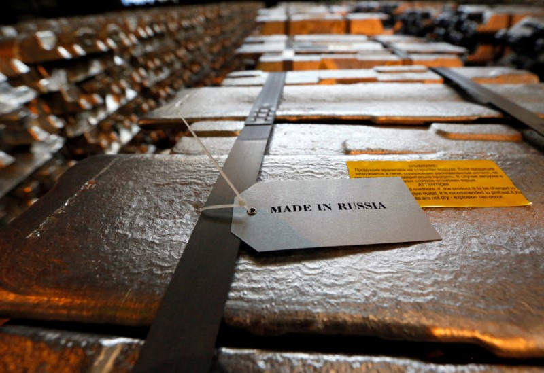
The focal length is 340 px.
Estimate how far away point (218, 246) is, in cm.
21.4
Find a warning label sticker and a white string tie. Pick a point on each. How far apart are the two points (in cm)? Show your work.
Warning label sticker: pixel (447, 182), depth: about 26.3 cm
White string tie: pixel (224, 176), depth: about 23.2 cm
Offset in the image plane: about 17.1 cm
Depth offset = 26.3 - 23.2 = 3.1 cm
Straight-line distance = sqrt(offset in the image plane^2 + depth offset^2) = sqrt(17.1^2 + 3.1^2) = 17.4 cm
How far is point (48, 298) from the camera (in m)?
0.194
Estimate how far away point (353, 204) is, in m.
0.239
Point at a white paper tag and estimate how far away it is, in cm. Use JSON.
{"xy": [330, 214], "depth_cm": 23.1}
